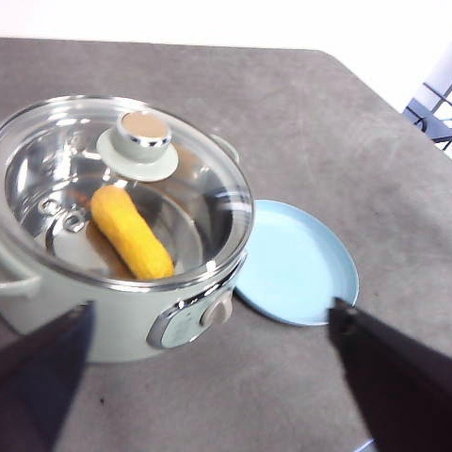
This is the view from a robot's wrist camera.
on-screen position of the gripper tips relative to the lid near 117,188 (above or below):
Below
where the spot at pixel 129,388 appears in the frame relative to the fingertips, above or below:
Below
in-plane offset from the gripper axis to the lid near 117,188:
Left by 10.1 cm, then down by 4.9 cm
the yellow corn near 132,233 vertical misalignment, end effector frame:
Down by 7.9 cm
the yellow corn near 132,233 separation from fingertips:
29.2 cm
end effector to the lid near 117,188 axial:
32.1 cm
